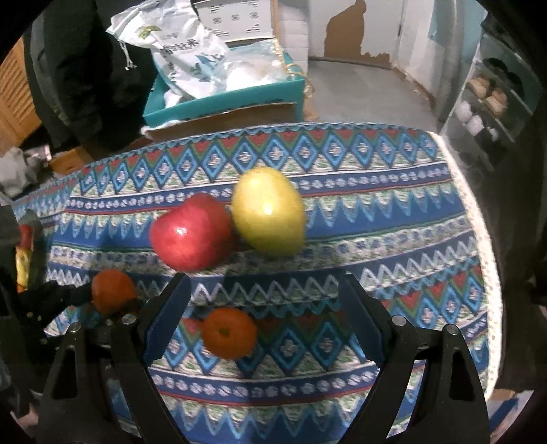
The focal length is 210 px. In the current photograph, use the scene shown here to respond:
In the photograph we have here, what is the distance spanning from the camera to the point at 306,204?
0.732ft

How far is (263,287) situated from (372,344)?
13.5 cm

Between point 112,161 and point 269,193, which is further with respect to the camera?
point 112,161

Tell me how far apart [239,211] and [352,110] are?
98.0 centimetres

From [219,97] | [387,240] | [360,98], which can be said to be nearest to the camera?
[387,240]

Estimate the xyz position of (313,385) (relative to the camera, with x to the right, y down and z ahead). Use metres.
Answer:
(0.043, 0.146, 0.141)

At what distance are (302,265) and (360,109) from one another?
3.286 feet

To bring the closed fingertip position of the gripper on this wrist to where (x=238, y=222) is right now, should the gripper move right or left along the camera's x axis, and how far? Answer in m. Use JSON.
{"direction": "left", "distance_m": 0.023}

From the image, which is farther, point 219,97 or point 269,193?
point 219,97

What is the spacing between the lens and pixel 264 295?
0.618 feet

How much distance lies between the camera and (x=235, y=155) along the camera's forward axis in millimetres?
240

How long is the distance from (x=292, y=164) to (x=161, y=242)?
6.43 inches

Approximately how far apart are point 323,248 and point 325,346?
0.10m

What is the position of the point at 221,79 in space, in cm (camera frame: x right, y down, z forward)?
(-9.5, -31.2, 38.3)

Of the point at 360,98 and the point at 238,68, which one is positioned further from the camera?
the point at 360,98

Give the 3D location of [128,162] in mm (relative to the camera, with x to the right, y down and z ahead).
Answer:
(-195, -84, 249)

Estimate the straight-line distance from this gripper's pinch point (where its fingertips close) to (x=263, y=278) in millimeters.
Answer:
69

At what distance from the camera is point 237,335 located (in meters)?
0.14

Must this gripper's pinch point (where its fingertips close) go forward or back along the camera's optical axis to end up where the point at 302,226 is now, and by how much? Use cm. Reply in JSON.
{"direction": "forward", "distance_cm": 4.4}

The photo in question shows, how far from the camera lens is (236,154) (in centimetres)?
24.1

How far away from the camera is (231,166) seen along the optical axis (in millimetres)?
240

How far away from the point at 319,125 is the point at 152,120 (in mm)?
344

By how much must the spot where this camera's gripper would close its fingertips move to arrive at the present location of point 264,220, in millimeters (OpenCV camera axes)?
(-1, -37, 33)

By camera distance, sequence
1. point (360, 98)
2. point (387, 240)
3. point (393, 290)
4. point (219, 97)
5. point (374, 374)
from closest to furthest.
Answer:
1. point (374, 374)
2. point (393, 290)
3. point (387, 240)
4. point (219, 97)
5. point (360, 98)

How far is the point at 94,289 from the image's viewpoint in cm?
13.9

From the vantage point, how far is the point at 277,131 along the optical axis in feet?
0.80

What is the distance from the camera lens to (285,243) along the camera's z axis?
0.17m
